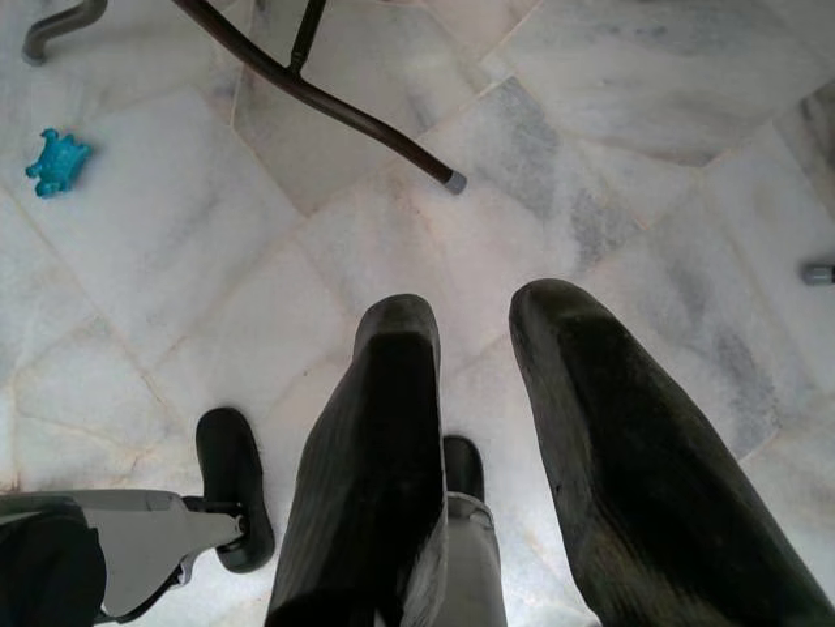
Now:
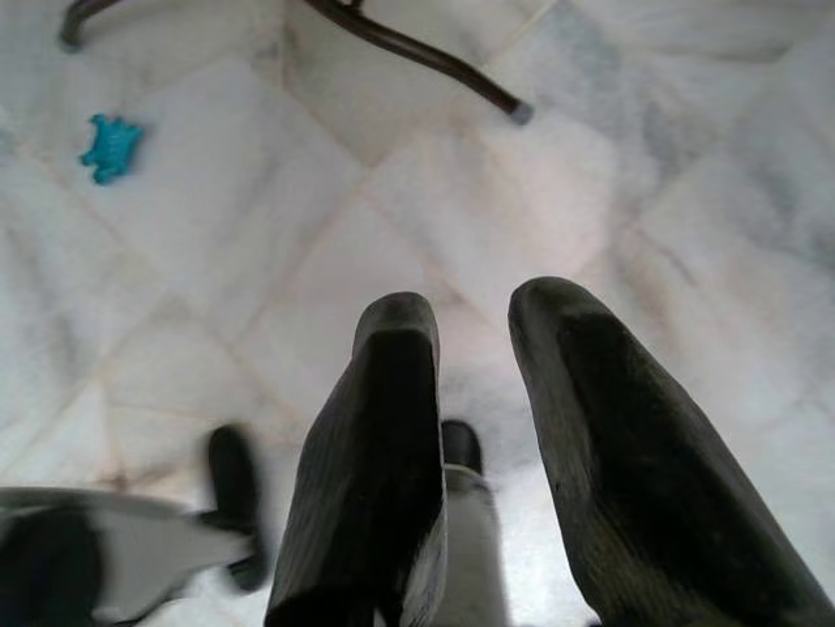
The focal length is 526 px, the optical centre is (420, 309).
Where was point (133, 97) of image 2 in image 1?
[89, 116]
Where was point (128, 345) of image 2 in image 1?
[46, 358]
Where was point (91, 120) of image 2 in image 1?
[42, 134]
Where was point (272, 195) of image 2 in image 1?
[207, 230]
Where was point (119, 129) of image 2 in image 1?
[68, 146]
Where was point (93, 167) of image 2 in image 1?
[36, 180]
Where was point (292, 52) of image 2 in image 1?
[248, 95]
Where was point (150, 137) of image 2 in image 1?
[98, 158]
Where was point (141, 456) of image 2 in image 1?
[41, 470]
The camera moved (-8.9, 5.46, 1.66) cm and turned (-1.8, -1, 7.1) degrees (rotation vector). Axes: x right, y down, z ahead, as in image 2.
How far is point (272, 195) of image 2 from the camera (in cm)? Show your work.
Match in image 1: (207, 230)
Lens distortion: small
Without the rotation = (207, 230) rotated by (1.8, 1, -7.1) degrees = (208, 240)
Shift in x = 208 − 272 = -64 px
Pixels from centre = 208 − 420 = -212 px
Depth = (focal length × move right − pixels from centre × move ahead) / shift = (526 × (-8.9) − (-212) × 1.66) / (-64) = (-4681.4 − (-351.92)) / (-64) = -4329.48 / (-64) = 67.6 cm
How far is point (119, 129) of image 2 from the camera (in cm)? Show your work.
Match in image 1: (68, 146)
Lens distortion: small
Without the rotation = (68, 146) rotated by (1.8, 1, -7.1) degrees = (60, 174)
Shift in x = 60 − 119 = -59 px
Pixels from centre = 60 − 420 = -360 px
Depth = (focal length × move right − pixels from centre × move ahead) / shift = (526 × (-8.9) − (-360) × 1.66) / (-59) = (-4681.4 − (-597.6)) / (-59) = -4083.8 / (-59) = 69.2 cm
